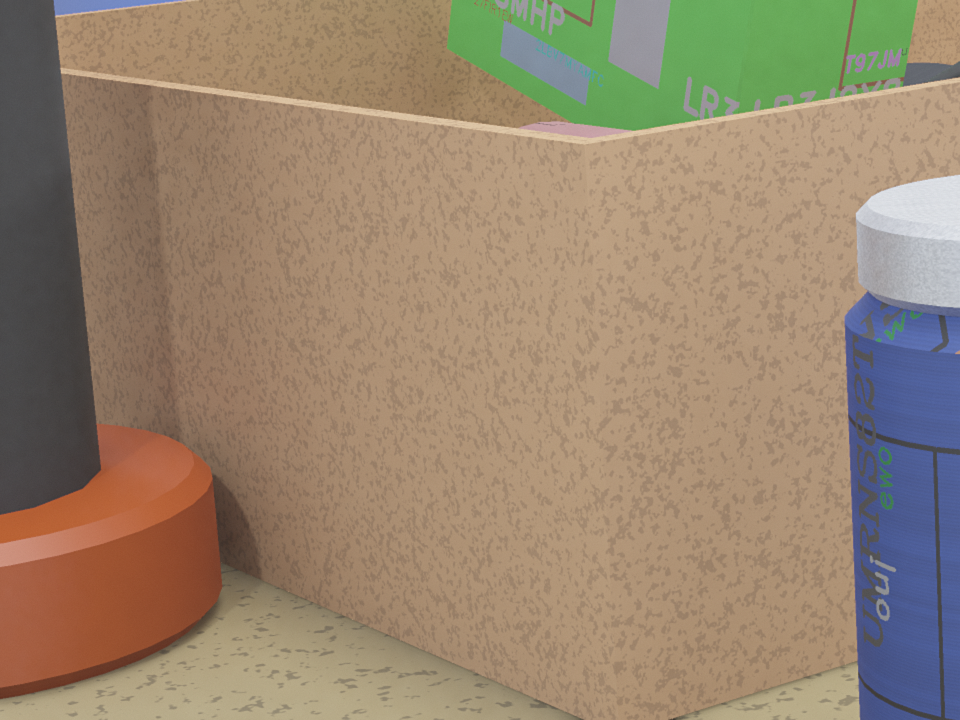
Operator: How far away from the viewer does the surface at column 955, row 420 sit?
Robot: ~43.6 cm
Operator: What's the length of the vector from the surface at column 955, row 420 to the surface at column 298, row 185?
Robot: ~21.9 cm
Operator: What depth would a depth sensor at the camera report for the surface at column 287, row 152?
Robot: ~61.5 cm
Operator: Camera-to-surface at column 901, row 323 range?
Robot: ~44.4 cm
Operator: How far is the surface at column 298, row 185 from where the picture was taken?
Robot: ~61.4 cm
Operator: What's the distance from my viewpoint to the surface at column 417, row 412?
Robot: ~58.7 cm
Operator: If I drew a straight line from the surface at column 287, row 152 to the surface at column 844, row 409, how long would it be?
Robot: ~14.2 cm
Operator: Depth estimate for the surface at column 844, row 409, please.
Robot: ~56.5 cm
